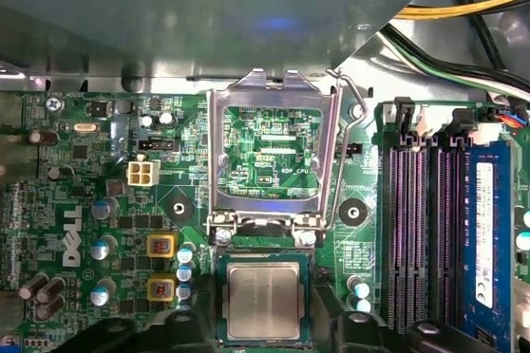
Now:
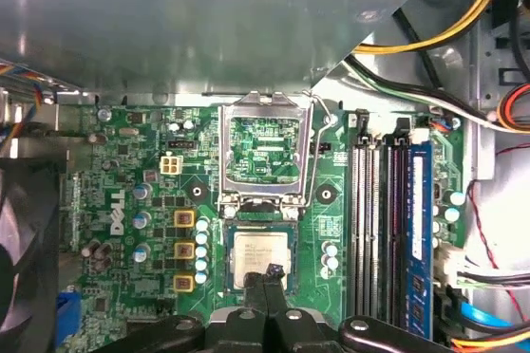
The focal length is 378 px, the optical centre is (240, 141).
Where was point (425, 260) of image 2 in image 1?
[499, 308]
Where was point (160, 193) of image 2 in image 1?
[129, 210]
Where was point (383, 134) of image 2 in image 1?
[434, 131]
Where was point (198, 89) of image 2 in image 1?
[181, 71]
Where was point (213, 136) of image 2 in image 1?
[201, 133]
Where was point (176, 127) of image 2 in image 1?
[149, 121]
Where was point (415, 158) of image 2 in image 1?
[480, 165]
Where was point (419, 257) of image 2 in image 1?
[488, 303]
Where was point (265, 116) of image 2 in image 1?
[272, 106]
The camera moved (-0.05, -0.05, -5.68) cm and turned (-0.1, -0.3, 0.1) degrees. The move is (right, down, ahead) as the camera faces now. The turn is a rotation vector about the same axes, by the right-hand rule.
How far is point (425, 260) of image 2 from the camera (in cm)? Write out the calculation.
Same point in image 1: (499, 308)
Lens distortion: small
With the camera's turn undone = (499, 308) rotated by (0.1, 0.3, -0.1) degrees = (502, 307)
Disparity in x = 502 - 425 = 77 px
Pixels from centre = 502 - 240 = 262 px
Depth = (focal length · move right - pixels from centre · move ahead) / disparity = (378 · (-0.05) - 262 · (-5.68)) / 77 = (-18.9 - (-1488.16)) / 77 = 1469.26 / 77 = 19.1 cm
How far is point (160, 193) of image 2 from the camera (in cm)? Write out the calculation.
Same point in image 1: (129, 210)
Lens distortion: small
With the camera's turn undone = (129, 210) rotated by (0.1, 0.3, -0.1) degrees = (131, 209)
Disparity in x = 131 - 160 = -29 px
Pixels from centre = 131 - 240 = -109 px
Depth = (focal length · move right - pixels from centre · move ahead) / disparity = (378 · (-0.05) - (-109) · (-5.68)) / (-29) = (-18.9 - 619.12) / (-29) = -638.02 / (-29) = 22.0 cm
